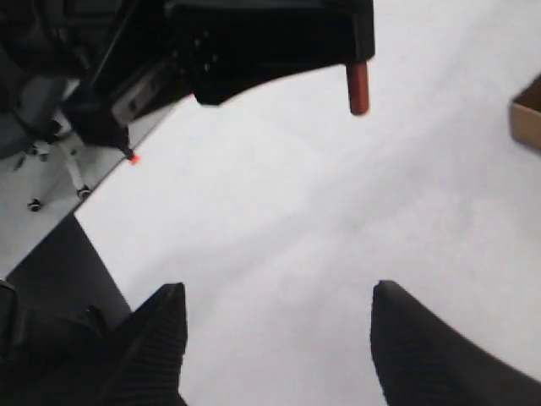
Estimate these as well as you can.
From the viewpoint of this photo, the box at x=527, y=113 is 34.1 centimeters away.
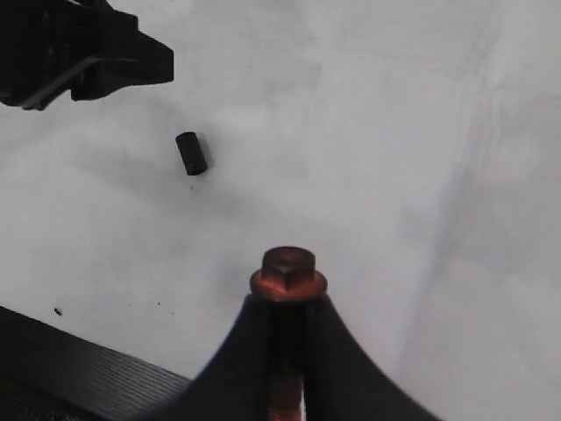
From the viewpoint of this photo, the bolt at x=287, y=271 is 9.8 centimeters away.
